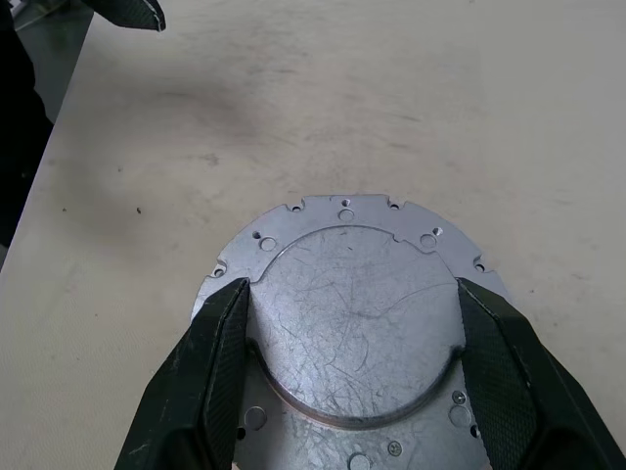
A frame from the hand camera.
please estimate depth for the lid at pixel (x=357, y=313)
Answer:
roughly 97 mm
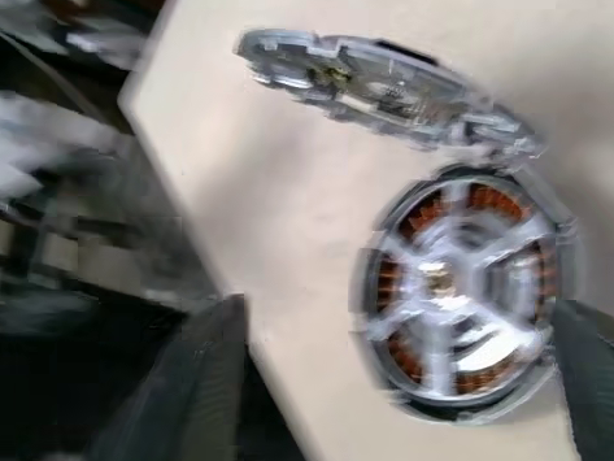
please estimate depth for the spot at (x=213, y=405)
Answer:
roughly 80 mm
